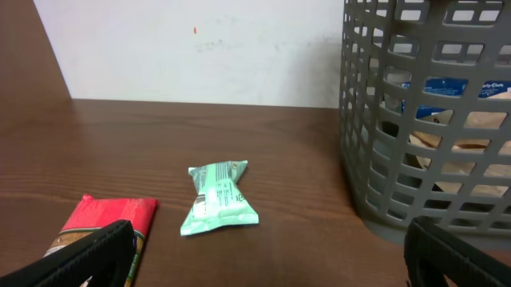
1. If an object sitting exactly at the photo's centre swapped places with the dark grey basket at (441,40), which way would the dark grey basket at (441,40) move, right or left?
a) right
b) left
b)
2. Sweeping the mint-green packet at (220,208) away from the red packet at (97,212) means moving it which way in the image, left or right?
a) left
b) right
b)
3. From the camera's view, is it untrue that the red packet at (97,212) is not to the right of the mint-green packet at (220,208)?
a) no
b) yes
a)
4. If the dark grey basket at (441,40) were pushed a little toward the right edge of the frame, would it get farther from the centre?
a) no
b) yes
b)
